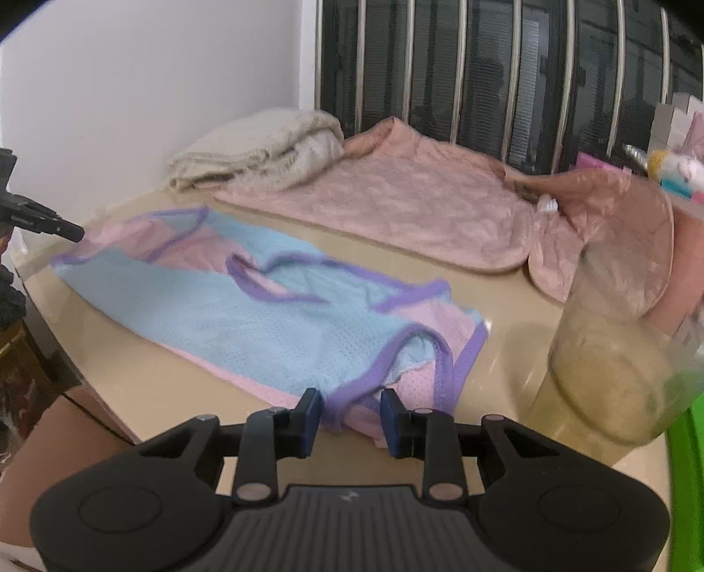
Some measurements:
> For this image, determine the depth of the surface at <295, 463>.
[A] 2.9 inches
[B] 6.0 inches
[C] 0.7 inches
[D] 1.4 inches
B
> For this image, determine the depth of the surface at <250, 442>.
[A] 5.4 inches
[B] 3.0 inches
B
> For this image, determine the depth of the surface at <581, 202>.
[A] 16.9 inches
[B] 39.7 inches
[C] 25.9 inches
A
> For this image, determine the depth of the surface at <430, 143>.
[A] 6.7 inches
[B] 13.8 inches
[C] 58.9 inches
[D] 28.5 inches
D
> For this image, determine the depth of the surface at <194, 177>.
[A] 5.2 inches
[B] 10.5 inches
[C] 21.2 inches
C
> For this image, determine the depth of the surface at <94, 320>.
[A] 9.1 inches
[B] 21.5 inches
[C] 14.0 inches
A
